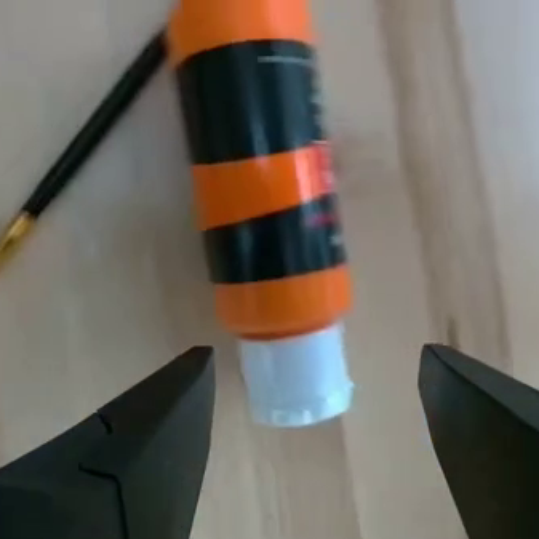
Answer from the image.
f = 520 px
Input: How would the fingertips need to move, in centimetres along the camera axes x right, y down, z forward, to reach the orange paint bottle? Give x, y, z.
Output: (-1.9, -6.7, 0.1)
